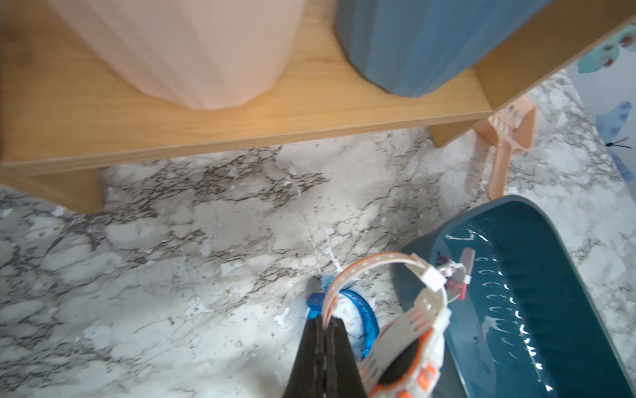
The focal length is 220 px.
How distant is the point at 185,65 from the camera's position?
9.1 centimetres

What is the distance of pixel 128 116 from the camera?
0.12 m

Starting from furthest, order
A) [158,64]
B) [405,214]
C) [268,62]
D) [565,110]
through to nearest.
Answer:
[565,110], [405,214], [268,62], [158,64]

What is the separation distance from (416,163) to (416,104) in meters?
0.10

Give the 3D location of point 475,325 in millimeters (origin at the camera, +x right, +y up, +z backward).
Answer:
(163, -122, -236)

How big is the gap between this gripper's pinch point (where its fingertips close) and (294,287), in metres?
0.11

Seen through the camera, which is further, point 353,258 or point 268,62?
point 353,258

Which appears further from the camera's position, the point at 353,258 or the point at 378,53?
the point at 353,258

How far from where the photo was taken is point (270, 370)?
0.578 feet

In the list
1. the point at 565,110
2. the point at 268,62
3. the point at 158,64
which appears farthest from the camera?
the point at 565,110

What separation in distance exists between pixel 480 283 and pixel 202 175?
308 millimetres

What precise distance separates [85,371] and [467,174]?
40.1cm

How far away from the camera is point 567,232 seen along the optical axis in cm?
32.3

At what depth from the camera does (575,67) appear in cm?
46.1

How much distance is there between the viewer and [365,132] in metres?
0.17

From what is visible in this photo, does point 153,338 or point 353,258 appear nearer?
point 153,338

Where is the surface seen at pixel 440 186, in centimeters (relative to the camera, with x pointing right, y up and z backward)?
(14.7, 1.9, -27.4)

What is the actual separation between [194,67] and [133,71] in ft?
0.09

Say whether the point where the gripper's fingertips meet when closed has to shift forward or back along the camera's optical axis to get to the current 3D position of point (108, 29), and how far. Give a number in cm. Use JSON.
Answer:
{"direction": "back", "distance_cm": 2.5}

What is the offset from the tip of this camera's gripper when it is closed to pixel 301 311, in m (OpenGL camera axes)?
(-0.017, -0.038, -0.098)

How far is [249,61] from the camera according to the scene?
0.334 feet

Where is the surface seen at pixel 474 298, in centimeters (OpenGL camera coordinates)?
(16.7, -9.8, -24.3)

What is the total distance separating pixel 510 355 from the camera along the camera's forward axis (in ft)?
0.78

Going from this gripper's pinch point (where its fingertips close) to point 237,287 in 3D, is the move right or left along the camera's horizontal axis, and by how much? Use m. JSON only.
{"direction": "left", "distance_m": 0.069}

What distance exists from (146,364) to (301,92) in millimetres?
208

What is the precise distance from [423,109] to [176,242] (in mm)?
227

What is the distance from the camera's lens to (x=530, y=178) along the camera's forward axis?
0.33 m
